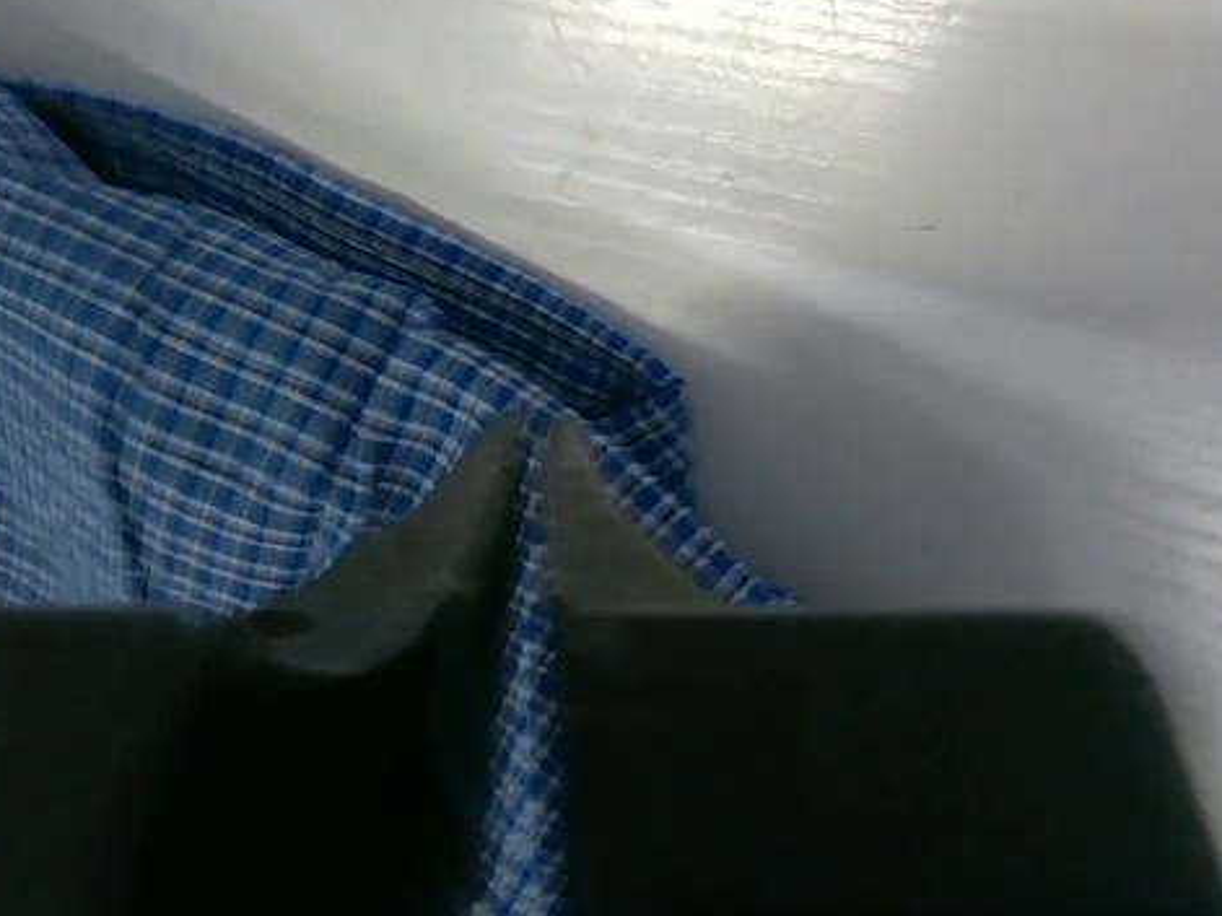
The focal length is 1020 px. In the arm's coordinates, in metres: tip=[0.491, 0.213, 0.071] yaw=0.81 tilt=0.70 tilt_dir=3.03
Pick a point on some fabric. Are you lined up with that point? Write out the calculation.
Fabric: pixel (99, 354)
Where the gripper would land if lowered vertically: (639, 354)
Offset right in the picture ≈ -0.101 m
Offset up in the picture ≈ -0.006 m
Picture right, in the arm's axes = (cos(yaw), sin(yaw)) = (cos(0.81), sin(0.81)) = (0.689, 0.724)
Picture up, in the arm's axes = (-sin(yaw), cos(yaw)) = (-0.724, 0.689)
Move = offset right · picture right + offset up · picture up = -0.101 · (0.689, 0.724) + (-0.006) · (-0.724, 0.689) = (-0.065, -0.077) m
New position = tip + move = (0.491, 0.213) + (-0.065, -0.077) = (0.426, 0.136) m
Length of the move = √((-0.065)² + (-0.077)²) = 0.101 m
Lined up (within 0.02 m)? 0.101 ≥ 0.02, so no
